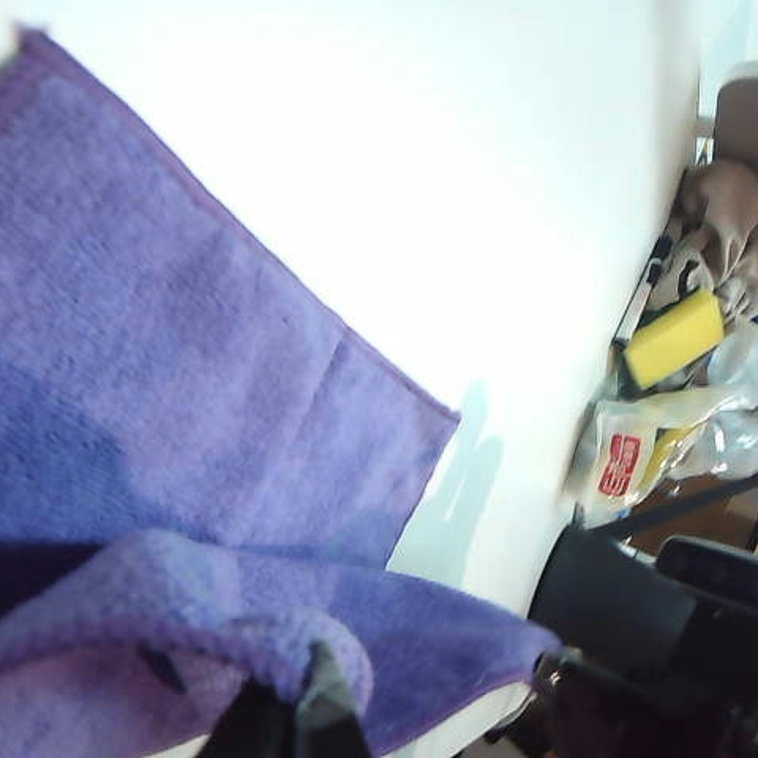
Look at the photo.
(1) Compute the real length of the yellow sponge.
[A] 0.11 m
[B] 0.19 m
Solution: [A]
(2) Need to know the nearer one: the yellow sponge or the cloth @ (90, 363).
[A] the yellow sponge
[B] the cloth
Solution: [B]
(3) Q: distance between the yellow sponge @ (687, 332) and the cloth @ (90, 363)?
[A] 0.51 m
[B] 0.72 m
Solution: [B]
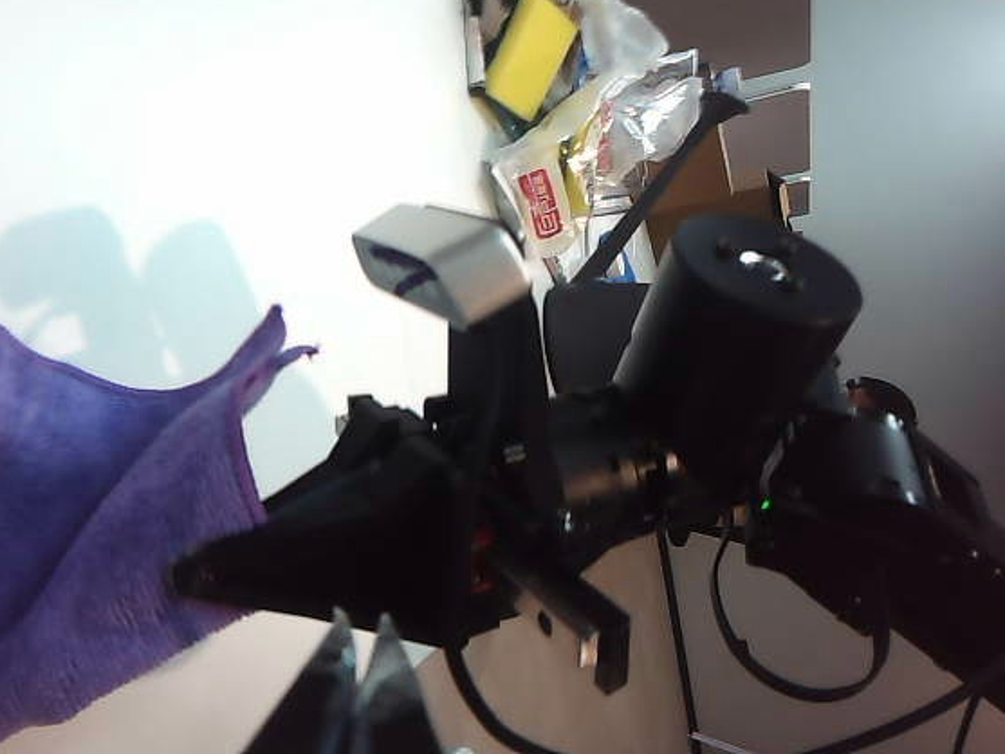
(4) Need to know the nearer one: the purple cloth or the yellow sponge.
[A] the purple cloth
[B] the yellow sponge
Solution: [A]
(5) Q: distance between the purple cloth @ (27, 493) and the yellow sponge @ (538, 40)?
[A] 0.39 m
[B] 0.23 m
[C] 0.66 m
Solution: [C]
